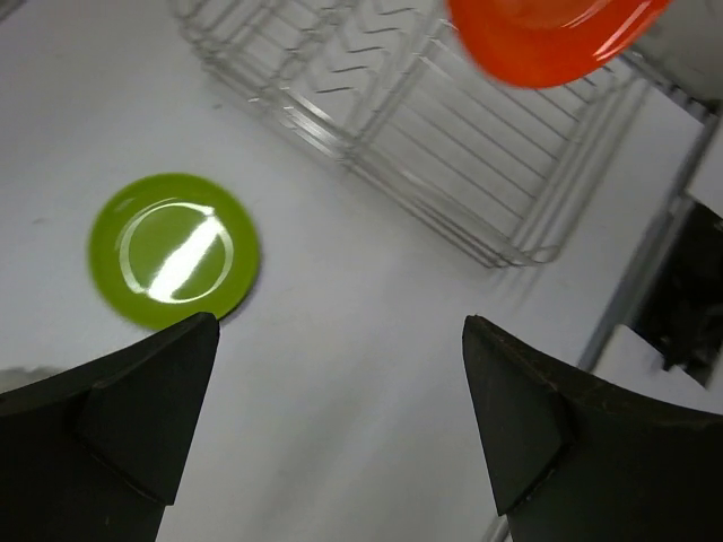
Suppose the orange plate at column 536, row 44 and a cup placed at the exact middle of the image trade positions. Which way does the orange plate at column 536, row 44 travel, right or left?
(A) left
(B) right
A
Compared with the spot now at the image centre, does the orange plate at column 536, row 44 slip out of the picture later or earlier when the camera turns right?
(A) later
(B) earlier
A
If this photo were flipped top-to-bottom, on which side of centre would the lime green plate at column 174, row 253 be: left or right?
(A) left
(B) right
A
